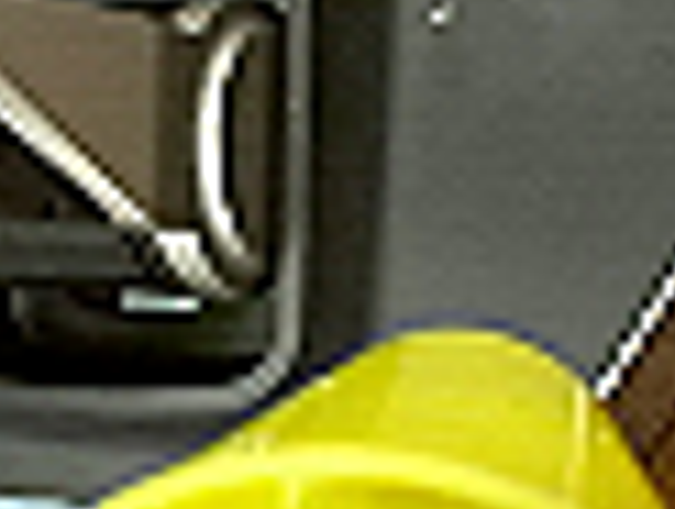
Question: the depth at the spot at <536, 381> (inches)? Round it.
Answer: Roughly 6 in.

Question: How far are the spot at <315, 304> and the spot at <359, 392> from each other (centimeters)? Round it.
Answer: Just about 30 cm.

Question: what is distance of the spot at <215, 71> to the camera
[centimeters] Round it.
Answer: 40 cm, roughly.

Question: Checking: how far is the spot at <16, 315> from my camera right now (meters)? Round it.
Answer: It's about 0.56 m away.

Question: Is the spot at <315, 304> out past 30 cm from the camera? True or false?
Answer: True.

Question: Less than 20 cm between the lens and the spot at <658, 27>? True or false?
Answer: False.

